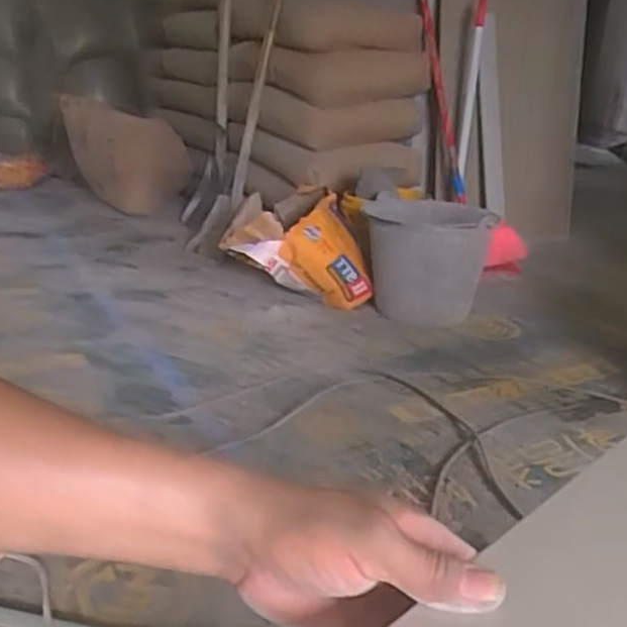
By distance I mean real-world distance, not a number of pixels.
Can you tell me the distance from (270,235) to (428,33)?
87.1 centimetres

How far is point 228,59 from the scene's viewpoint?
7.422ft

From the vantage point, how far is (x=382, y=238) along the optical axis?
5.302 ft

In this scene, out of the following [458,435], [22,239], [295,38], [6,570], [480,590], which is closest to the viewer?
[480,590]

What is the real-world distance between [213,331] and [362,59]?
90.7 centimetres

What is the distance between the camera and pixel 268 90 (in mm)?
2167

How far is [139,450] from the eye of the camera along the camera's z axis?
1.108 ft

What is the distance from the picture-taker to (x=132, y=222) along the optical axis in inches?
94.35

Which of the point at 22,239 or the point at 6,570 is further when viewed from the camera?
the point at 22,239

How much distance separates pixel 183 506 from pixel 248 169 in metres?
2.05

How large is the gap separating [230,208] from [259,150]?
22.2cm

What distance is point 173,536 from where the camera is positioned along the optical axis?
32.9cm

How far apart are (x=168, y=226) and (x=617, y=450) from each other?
2047 millimetres

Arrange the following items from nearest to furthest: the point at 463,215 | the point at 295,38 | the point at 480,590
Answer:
the point at 480,590 → the point at 463,215 → the point at 295,38

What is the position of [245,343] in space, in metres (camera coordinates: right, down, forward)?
(-0.142, 0.064, 1.509)

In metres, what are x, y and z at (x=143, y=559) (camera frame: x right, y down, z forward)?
(-0.079, 0.115, 0.335)

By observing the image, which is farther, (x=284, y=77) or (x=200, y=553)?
(x=284, y=77)

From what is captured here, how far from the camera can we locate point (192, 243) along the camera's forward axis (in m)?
2.18

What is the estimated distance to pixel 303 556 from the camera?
0.31 meters

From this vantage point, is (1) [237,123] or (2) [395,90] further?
(1) [237,123]

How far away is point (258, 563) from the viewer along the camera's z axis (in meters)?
0.33

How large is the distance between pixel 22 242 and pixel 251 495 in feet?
6.79

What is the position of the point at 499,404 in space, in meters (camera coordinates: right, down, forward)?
(0.340, 0.166, 1.310)
